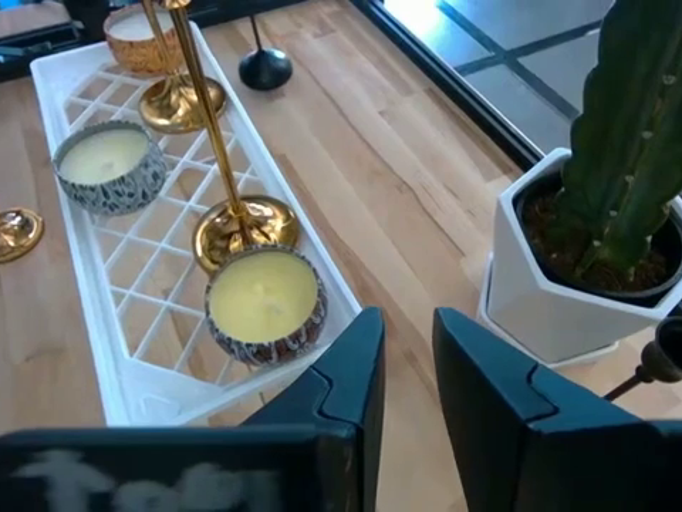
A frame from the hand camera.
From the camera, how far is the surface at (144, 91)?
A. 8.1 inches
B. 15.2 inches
B
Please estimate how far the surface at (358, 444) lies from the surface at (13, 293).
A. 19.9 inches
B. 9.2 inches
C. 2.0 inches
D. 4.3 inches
A
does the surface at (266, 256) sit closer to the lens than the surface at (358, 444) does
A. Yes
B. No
B
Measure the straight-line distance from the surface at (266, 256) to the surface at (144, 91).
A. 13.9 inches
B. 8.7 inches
B
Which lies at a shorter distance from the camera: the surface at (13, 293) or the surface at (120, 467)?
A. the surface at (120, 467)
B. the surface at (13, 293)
A
